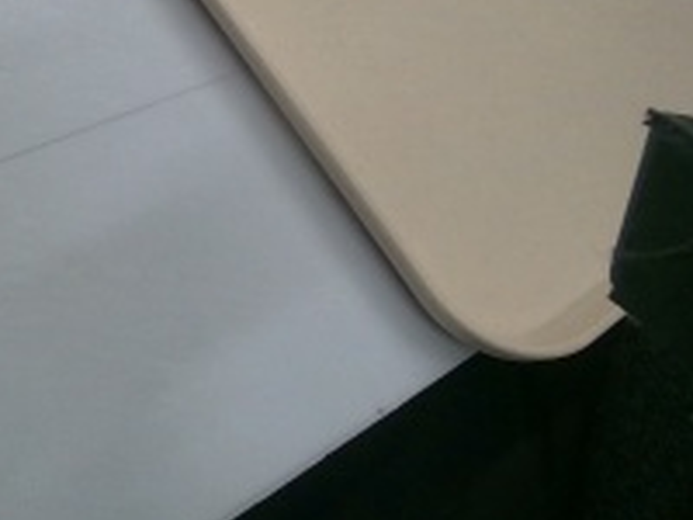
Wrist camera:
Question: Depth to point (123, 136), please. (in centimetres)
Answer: around 20 centimetres

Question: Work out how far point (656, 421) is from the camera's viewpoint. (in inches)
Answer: around 10 inches

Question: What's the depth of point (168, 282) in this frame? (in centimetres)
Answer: around 19 centimetres

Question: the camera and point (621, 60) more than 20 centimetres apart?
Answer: yes

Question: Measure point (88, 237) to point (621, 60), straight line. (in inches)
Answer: around 8 inches

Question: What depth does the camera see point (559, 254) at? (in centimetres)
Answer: around 25 centimetres

